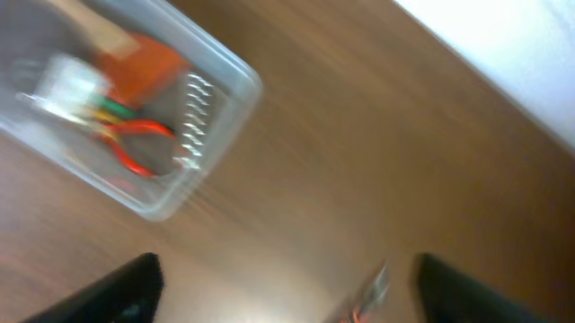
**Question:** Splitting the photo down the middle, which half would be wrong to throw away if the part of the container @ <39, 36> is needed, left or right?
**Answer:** left

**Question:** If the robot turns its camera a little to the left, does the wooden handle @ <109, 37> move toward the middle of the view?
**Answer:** yes

